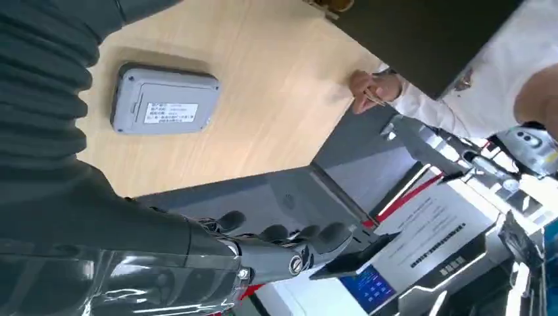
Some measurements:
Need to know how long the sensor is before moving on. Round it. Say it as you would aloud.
five inches
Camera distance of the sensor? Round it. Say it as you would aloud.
thirteen inches
